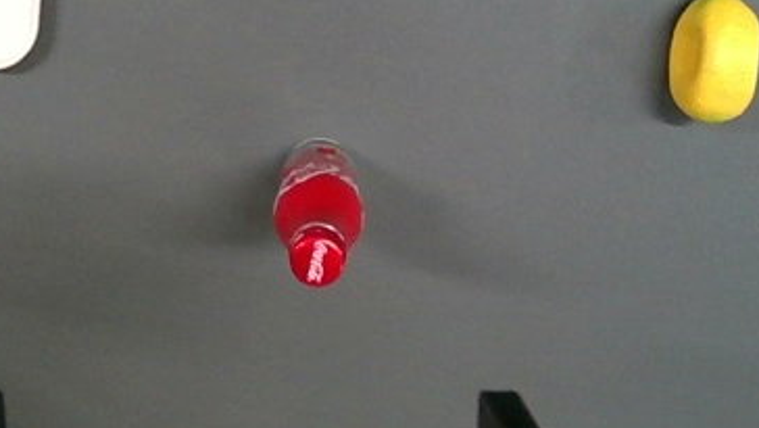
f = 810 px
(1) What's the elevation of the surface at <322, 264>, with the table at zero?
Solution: 18.9 cm
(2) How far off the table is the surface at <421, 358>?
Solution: 0.0 cm
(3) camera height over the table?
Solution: 56.2 cm
